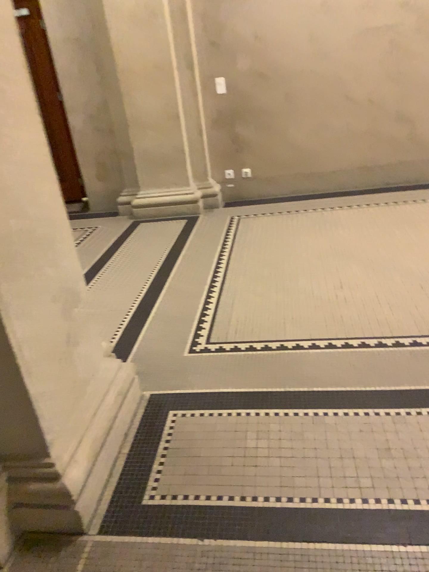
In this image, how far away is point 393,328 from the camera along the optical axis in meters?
2.40

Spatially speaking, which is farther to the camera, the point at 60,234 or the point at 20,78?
the point at 60,234

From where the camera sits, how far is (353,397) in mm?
1979

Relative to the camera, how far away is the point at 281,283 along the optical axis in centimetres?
305

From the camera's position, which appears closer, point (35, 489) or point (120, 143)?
point (35, 489)

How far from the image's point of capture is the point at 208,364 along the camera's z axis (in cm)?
233

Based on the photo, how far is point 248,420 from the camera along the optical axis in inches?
76.1

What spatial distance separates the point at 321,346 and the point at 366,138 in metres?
3.12

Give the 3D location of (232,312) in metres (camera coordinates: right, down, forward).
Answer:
(0.11, 0.19, 2.78)

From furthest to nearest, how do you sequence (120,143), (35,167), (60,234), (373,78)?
(120,143) → (373,78) → (60,234) → (35,167)

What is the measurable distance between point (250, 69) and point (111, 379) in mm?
3677

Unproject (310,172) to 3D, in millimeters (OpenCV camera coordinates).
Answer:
(1015, -1126, 4945)

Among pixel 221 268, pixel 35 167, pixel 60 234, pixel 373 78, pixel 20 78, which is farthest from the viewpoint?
pixel 373 78

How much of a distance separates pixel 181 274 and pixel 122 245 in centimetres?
95

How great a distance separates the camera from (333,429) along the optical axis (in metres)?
1.83

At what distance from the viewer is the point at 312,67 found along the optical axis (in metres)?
4.53

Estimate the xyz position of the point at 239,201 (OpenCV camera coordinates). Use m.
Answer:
(0.26, -0.81, 4.87)

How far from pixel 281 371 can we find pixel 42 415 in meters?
1.11

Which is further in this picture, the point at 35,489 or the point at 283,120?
the point at 283,120

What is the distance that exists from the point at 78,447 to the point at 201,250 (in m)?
2.33

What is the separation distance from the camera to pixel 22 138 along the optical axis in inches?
58.9

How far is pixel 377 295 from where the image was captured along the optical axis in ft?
9.06

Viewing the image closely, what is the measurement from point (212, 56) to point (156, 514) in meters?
4.20
